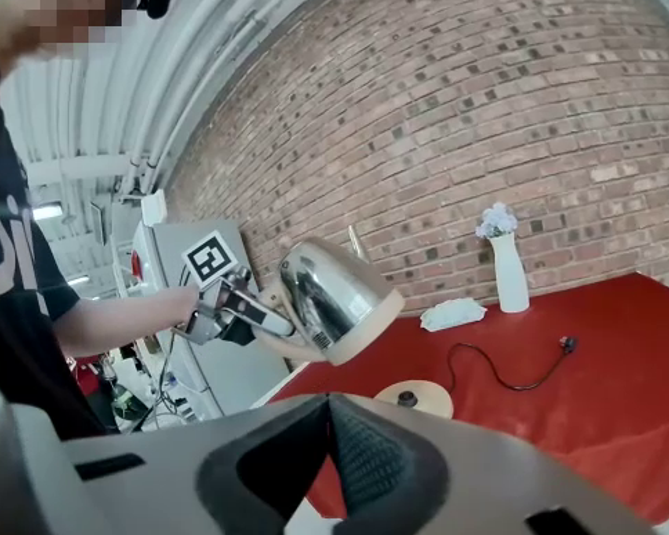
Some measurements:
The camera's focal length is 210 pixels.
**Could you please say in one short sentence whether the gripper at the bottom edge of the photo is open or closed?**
The gripper looks closed, with its fingertips meeting.

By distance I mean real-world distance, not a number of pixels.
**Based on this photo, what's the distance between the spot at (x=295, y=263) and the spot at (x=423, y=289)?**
Close to 64.2 centimetres.

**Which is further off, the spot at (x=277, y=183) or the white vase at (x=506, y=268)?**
The spot at (x=277, y=183) sits farther back.

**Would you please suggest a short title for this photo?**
Kettle lifted beside a red table

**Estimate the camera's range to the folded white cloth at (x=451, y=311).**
Looks like 62.7 centimetres.

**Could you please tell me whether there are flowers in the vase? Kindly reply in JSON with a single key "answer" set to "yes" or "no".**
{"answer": "yes"}

